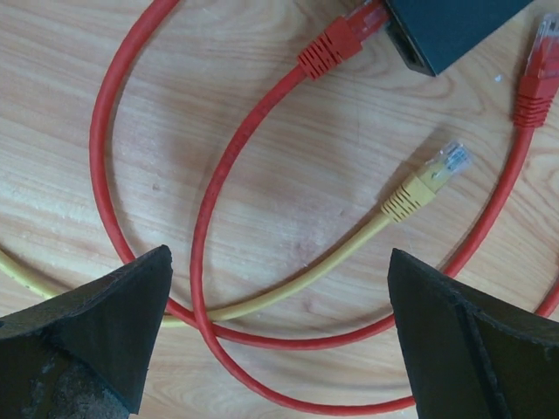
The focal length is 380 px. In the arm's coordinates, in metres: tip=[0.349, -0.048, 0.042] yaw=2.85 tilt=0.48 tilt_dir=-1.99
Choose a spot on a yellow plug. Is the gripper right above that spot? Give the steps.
Yellow plug: at (425, 182)
Spot straight below the gripper: (274, 221)
Error right in the picture ≈ 0.065 m
Error up in the picture ≈ 0.023 m
Picture right, in the arm's axes = (cos(yaw), sin(yaw)) = (cos(2.85), sin(2.85)) = (-0.958, 0.287)
Picture up, in the arm's axes = (-sin(yaw), cos(yaw)) = (-0.287, -0.958)
Move = error right × picture right + error up × picture up = 0.065 × (-0.958, 0.287) + 0.023 × (-0.287, -0.958) = (-0.069, -0.003) m
Target = tip + move = (0.349, -0.048) + (-0.069, -0.003) = (0.280, -0.051) m
Distance to move = √((-0.069)² + (-0.003)²) = 0.069 m
Lined up (within 0.02 m)? 0.069 ≥ 0.02, so no
